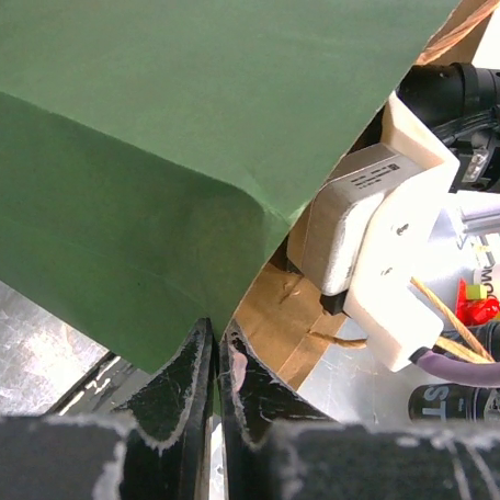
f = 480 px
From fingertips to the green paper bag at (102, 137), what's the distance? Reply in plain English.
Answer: Distance from the claw tips to the green paper bag is estimated at 6.5 cm.
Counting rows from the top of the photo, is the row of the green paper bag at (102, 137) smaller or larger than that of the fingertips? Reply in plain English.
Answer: The row number is smaller for the green paper bag at (102, 137).
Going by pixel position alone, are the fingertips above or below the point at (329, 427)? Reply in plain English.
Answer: The fingertips appear above the point at (329, 427) in the photo.
